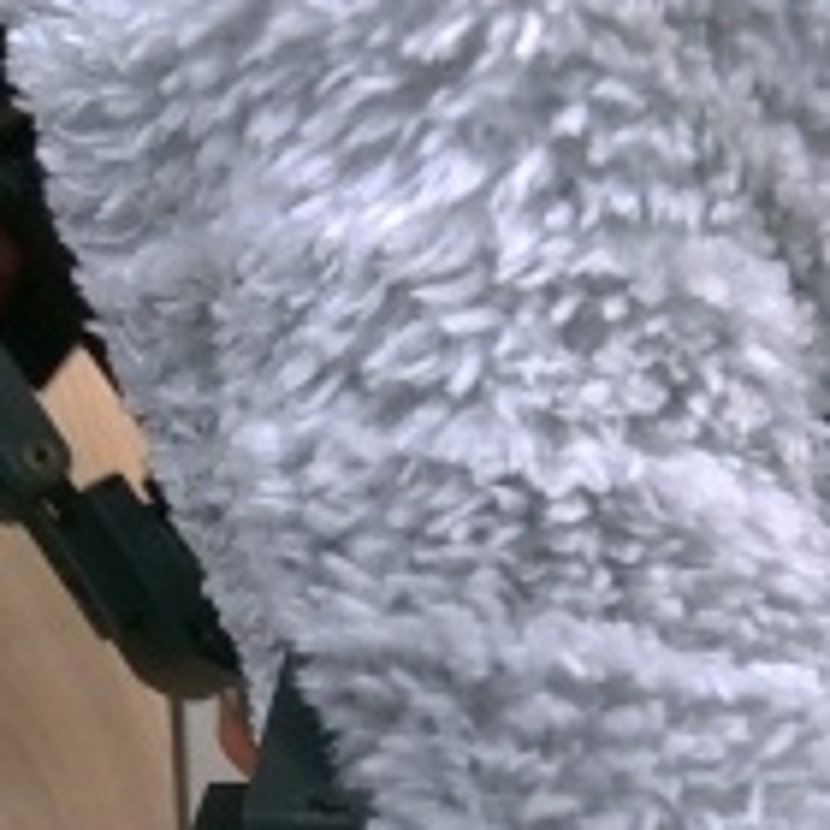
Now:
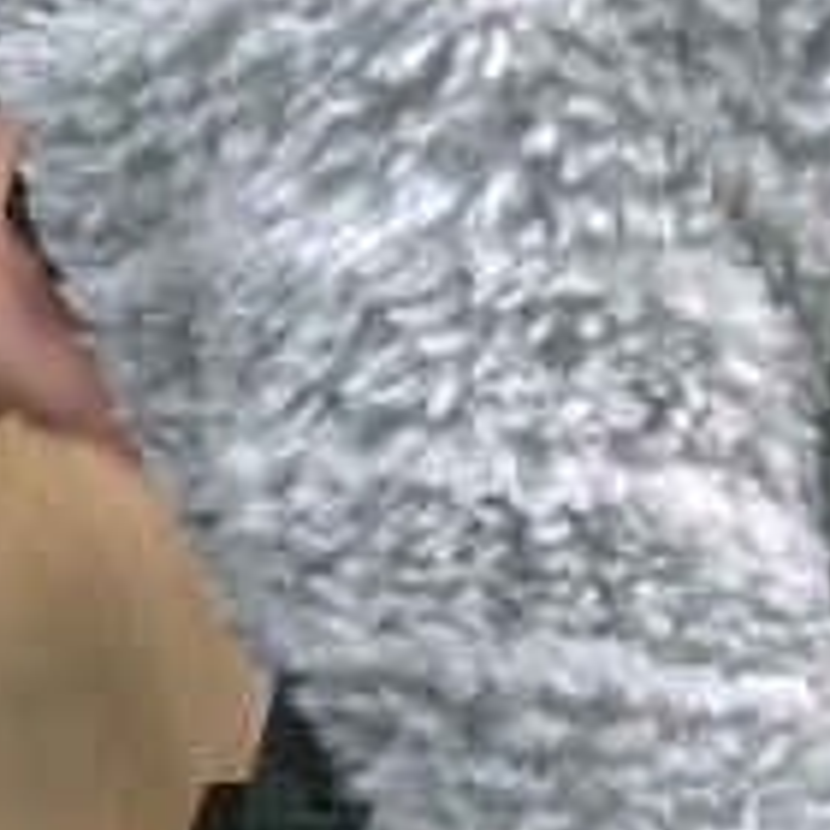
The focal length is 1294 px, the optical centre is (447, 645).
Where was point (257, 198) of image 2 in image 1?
moved
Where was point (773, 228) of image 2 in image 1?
moved
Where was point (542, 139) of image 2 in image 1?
moved
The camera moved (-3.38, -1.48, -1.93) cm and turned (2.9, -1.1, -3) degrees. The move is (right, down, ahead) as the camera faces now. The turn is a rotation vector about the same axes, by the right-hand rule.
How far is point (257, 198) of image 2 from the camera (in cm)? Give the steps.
Same point in image 1: it moved, so can't triangulate
Depth by eye ≈ 7.7 cm
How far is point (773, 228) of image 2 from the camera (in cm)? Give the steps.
Same point in image 1: it moved, so can't triangulate
Depth by eye ≈ 8.1 cm
